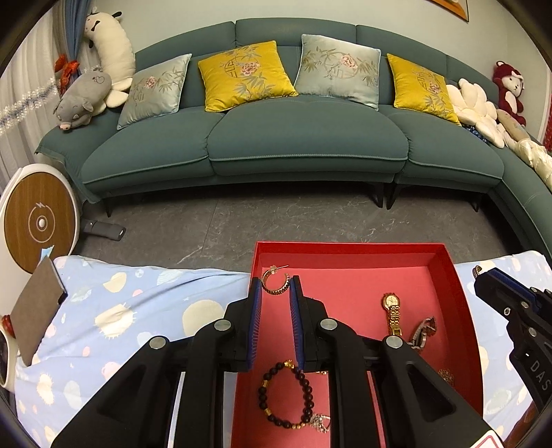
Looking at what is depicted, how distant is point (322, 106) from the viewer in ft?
2.36

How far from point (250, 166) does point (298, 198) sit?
1.110ft

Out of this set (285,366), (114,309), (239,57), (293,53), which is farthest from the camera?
(293,53)

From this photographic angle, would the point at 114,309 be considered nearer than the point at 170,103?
Yes

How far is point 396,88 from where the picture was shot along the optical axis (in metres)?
0.78

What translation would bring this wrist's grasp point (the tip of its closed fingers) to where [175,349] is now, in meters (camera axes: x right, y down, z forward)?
(-0.040, 0.011, -0.063)

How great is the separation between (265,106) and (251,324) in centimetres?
84.2

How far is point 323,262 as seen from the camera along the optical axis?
0.801 feet

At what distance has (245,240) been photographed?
794mm

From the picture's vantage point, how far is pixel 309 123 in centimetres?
63.8

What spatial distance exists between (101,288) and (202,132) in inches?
23.83

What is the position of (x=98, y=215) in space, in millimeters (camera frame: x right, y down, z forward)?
(-1098, -101, 971)

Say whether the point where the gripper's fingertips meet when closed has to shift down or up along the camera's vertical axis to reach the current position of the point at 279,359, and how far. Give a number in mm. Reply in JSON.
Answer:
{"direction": "down", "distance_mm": 91}

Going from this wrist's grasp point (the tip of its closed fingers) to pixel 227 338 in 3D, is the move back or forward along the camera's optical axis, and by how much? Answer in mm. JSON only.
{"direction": "back", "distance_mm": 57}

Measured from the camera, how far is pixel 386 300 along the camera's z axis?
0.21m

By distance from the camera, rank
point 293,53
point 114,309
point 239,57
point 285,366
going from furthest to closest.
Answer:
point 293,53 → point 239,57 → point 114,309 → point 285,366

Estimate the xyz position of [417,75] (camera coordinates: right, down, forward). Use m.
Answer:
(0.738, -0.818, 0.706)

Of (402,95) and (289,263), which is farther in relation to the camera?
(402,95)

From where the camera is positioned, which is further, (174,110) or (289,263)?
(174,110)

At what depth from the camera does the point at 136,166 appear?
2.118ft

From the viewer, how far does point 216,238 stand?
0.81 m

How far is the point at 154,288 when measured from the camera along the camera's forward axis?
23.2cm

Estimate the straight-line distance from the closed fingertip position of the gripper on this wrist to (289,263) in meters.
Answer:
0.12

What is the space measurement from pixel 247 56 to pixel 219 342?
1118 mm

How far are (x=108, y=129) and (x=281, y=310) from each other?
124.7cm

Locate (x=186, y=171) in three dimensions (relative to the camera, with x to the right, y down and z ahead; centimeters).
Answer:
(-31.7, -20.9, 67.7)

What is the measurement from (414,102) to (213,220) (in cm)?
111.8
